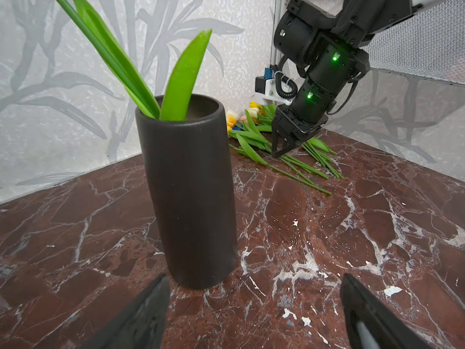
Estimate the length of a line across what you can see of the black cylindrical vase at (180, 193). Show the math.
True size ≈ 7.9 cm
Opposite edges: (151, 199), (233, 185)
Size in the image = sqrt((233 - 151)^2 + (199 - 185)^2) = 83 px
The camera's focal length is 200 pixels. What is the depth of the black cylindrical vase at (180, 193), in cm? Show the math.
Depth = focal length * true size / size in the image = 200 * 7.9 / 83 = 19.0 cm
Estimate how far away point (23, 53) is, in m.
0.330
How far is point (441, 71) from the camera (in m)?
0.405
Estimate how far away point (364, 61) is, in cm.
26.9
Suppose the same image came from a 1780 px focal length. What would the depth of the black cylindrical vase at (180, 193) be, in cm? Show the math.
Depth = focal length * true size / size in the image = 1780 * 7.9 / 83 = 169.4 cm
